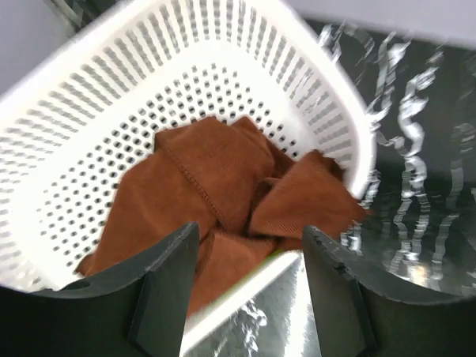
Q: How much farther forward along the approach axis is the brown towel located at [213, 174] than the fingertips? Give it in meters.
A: Looks like 0.119 meters.
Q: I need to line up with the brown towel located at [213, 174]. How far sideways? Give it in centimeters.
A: 3.7 centimeters to the left to line up with the brown towel located at [213, 174].
